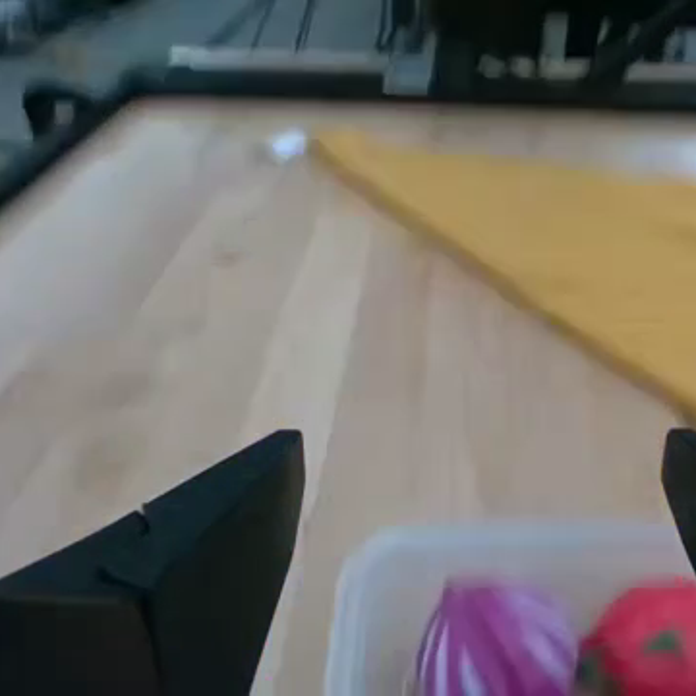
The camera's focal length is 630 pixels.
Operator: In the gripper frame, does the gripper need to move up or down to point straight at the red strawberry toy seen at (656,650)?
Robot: Down.
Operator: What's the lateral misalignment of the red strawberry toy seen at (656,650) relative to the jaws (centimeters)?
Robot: Right: 6.0 centimeters.
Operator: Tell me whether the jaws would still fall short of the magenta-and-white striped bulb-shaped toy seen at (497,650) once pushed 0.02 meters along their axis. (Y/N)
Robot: Y.
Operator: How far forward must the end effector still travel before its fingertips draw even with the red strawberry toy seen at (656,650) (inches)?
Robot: Roughly 2.2 inches.
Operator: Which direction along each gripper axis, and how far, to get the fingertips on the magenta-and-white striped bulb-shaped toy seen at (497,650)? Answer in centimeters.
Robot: Right: 1.0 centimeters, then down: 9.9 centimeters, then forward: 5.5 centimeters.
